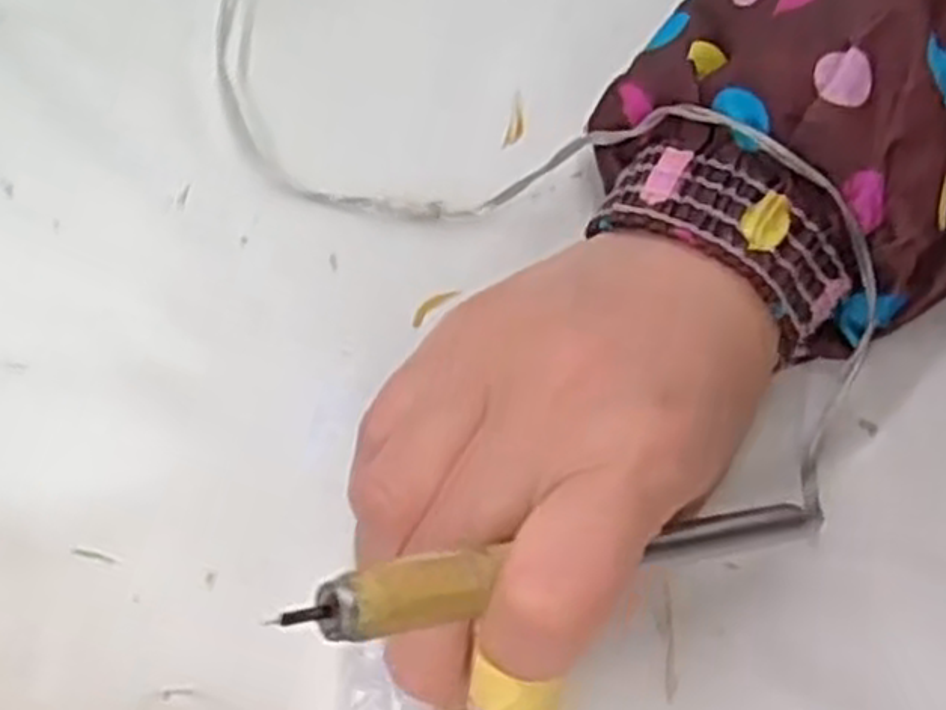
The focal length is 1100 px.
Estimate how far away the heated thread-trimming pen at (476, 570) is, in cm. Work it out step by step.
Opposite edges: (271, 623), (820, 510)
Physical span across the view ~ 11.2 cm
Span in pixels = sqrt((820 - 271)**2 + (623 - 510)**2) = 561 px
Depth = focal length * physical span / span in pixels = 1100 * 11.2 / 561 = 22.0 cm
